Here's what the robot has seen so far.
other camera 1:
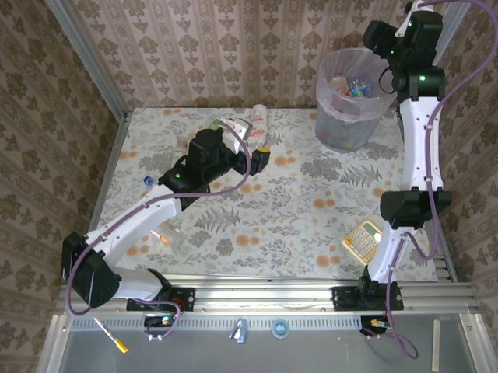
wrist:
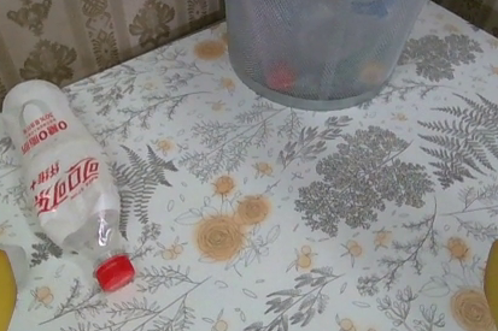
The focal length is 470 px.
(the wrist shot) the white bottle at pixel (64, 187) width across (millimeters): 71
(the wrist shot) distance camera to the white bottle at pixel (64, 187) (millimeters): 411
